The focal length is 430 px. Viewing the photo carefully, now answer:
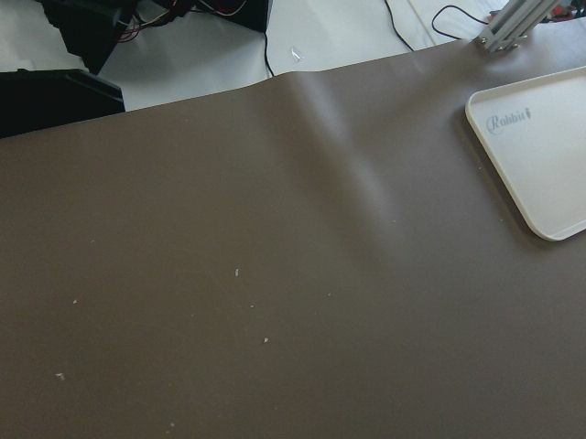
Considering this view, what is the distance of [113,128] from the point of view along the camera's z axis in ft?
1.440

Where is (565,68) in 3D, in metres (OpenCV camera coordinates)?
(0.422, -0.239, 0.657)

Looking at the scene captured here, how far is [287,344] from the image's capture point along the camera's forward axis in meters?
0.411

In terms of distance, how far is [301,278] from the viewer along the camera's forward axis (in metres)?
0.437

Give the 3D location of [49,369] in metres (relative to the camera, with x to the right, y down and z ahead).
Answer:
(-0.204, 0.124, 0.355)

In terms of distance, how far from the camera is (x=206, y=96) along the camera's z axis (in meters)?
0.478

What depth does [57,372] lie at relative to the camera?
356 millimetres

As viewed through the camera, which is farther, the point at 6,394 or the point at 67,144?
the point at 67,144

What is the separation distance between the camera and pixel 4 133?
0.437m

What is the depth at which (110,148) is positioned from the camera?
0.431 metres

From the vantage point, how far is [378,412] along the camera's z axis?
41.1cm

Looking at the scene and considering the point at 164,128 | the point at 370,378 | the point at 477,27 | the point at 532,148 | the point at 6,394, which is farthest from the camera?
the point at 477,27

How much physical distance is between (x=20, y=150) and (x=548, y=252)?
1.975 ft

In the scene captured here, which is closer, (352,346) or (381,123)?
(352,346)

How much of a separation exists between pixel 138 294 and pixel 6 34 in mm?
415

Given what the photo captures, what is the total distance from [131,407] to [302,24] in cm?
59.6

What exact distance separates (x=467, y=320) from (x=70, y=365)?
1.298 ft

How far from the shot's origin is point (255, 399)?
0.388 meters

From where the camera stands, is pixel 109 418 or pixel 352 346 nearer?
pixel 109 418

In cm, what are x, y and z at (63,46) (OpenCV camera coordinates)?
(-30.4, -23.3, 56.1)

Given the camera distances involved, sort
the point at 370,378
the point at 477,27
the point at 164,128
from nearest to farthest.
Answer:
the point at 370,378
the point at 164,128
the point at 477,27

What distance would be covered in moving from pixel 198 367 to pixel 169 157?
212 millimetres

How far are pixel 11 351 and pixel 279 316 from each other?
0.231 meters
